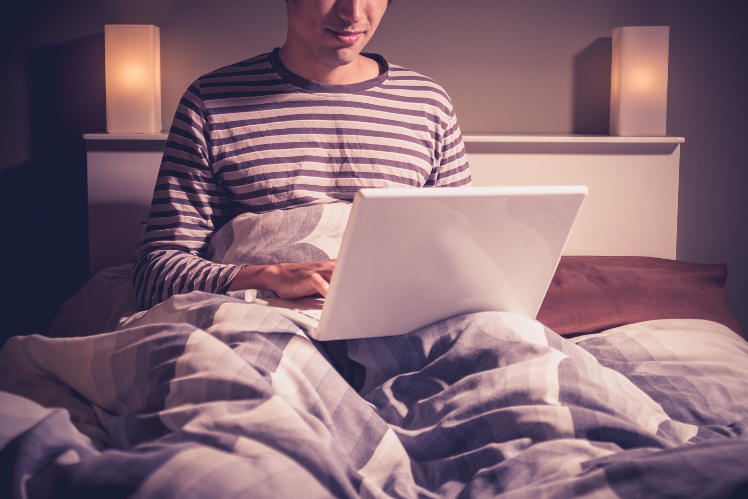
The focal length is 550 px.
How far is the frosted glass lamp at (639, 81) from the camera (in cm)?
181.4
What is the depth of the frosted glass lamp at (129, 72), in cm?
168.7
